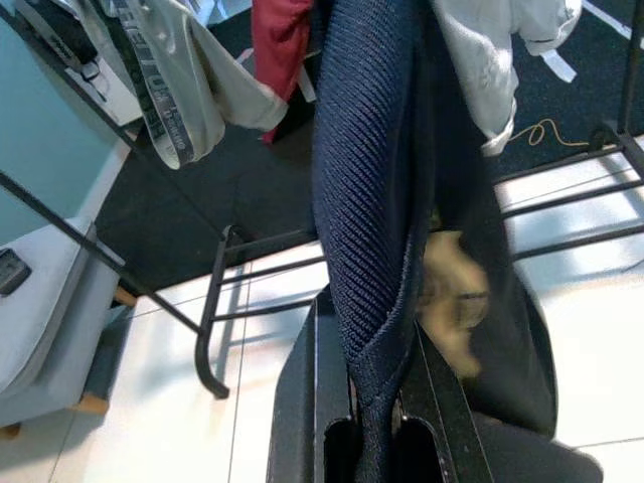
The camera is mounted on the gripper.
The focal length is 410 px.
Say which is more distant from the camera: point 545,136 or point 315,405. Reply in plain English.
Point 545,136 is the more distant one.
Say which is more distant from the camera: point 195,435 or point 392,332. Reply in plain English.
Point 195,435 is the more distant one.
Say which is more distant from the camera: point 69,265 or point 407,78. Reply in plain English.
Point 69,265 is the more distant one.
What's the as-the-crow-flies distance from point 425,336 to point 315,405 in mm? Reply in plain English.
My estimate is 26 mm.
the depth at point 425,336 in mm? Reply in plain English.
I'd say 79 mm.
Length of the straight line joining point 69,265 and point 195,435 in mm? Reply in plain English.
Somewhere around 505 mm.
